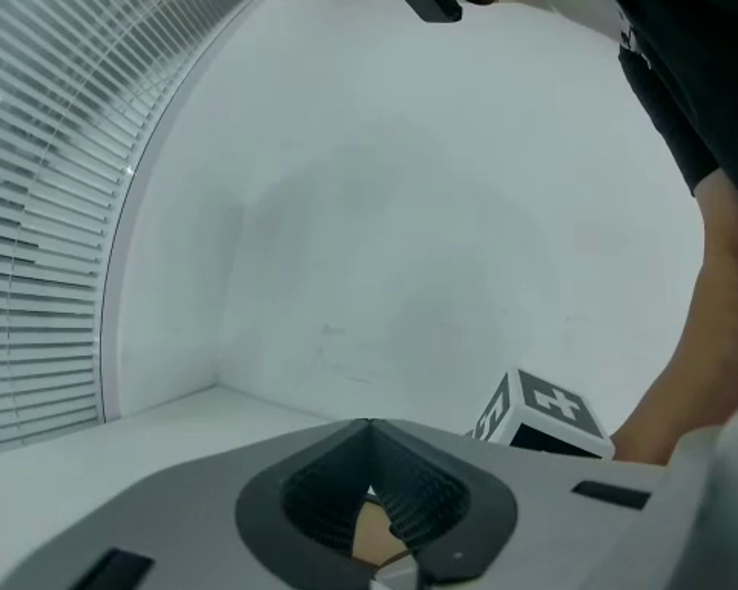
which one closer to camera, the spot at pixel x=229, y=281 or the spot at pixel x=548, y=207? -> spot at pixel x=548, y=207
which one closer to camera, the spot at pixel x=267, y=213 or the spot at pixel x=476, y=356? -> spot at pixel x=476, y=356
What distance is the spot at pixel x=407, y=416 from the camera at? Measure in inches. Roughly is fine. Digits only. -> 18
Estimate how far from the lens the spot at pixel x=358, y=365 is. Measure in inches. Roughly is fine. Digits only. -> 20
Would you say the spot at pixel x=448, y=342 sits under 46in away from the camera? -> Yep.
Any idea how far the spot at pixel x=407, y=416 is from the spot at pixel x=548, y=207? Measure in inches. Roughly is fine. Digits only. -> 23
